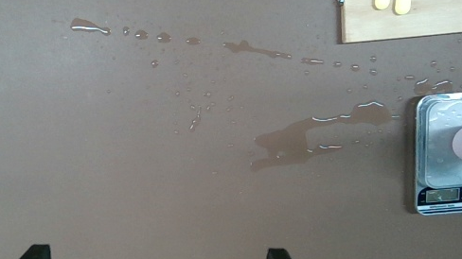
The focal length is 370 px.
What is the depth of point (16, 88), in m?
0.607
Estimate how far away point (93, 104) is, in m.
0.610
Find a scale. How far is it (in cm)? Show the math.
Pixel: (448, 181)
Edge pixels: (448, 94), (448, 213)
Span in the image = 213 - 94 = 119 px
Physical span ≈ 20.1 cm
Depth = focal length · physical span / span in the image = 370 · 20.1 / 119 = 62.5 cm
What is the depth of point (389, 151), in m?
0.617
